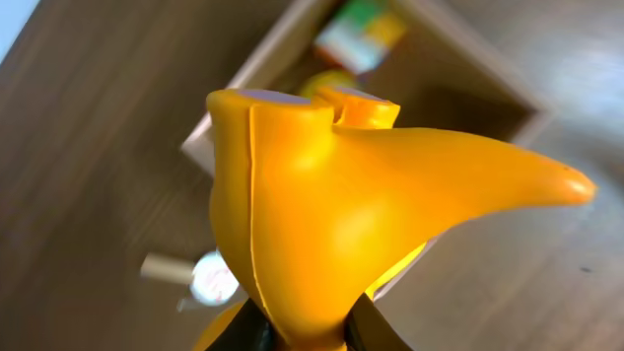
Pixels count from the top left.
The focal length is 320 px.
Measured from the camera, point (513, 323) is 13.3 in away.
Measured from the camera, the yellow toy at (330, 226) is 2.6 in away.
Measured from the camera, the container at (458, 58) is 10.3 in away.
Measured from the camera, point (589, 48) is 12.5 in away.
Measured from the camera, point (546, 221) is 13.0 in away.
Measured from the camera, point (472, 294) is 13.3 in away.
